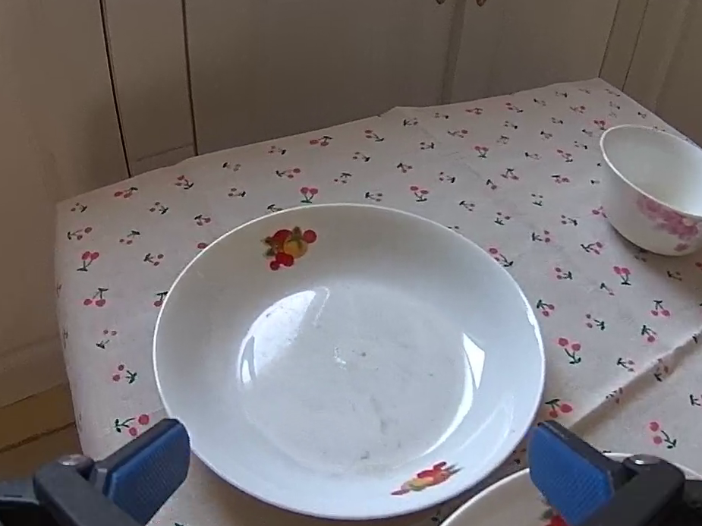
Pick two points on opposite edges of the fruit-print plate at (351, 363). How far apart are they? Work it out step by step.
Real size ≈ 17.6 cm
Edge pixels: (154, 361), (544, 361)
Apparent size = 544 - 154 = 390 px
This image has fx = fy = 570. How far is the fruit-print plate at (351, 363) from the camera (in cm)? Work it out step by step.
Distance = focal length * real size / apparent size = 570 * 17.6 / 390 = 25.7 cm
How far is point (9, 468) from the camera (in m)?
0.756
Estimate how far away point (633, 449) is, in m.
0.252
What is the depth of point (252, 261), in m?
0.300
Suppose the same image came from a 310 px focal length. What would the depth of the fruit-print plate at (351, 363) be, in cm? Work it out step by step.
Distance = focal length * real size / apparent size = 310 * 17.6 / 390 = 14.0 cm
